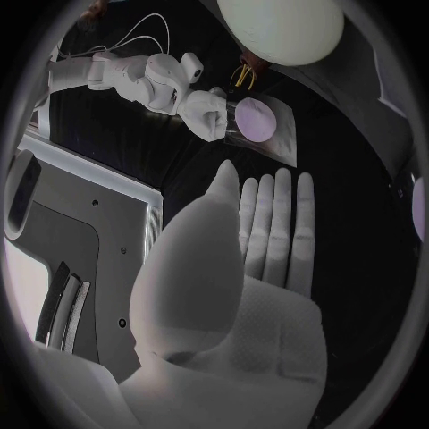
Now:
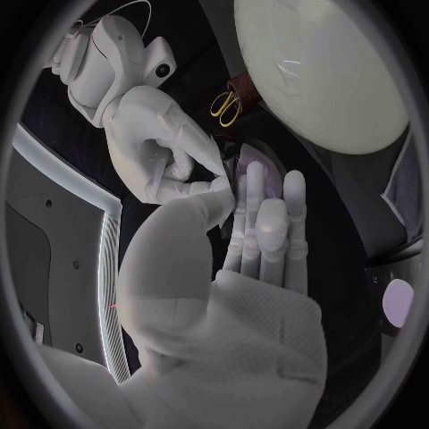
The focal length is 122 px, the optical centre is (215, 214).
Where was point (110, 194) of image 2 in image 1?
[150, 188]
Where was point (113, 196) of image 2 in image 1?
[154, 189]
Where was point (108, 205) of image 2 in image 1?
[150, 198]
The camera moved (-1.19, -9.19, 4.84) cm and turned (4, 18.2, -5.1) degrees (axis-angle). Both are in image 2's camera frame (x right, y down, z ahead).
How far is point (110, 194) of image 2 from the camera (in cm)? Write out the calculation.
Same point in image 1: (150, 188)
Lens distortion: too large to triangulate
Estimated depth ≈ 121.3 cm
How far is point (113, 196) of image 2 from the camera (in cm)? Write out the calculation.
Same point in image 1: (154, 189)
Lens distortion: too large to triangulate
Estimated depth ≈ 126.2 cm
